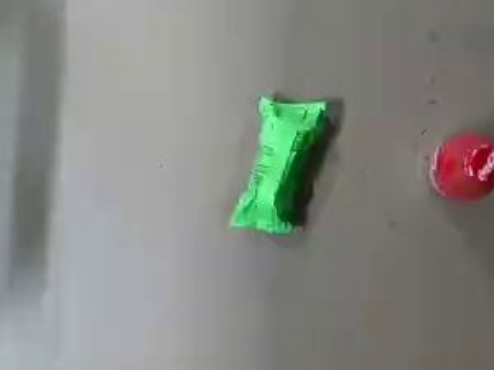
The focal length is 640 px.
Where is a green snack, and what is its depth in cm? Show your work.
Pixel: (290, 125)
Opposite edges: (262, 230), (293, 102)
Size in the image = √((293 - 262)² + (230 - 102)²) = 132 px
Physical size ≈ 11.6 cm
Depth = focal length · physical size / size in the image = 640 · 11.6 / 132 = 56.2 cm
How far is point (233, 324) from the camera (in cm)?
62.2
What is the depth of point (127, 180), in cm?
60.8
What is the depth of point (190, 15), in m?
0.58
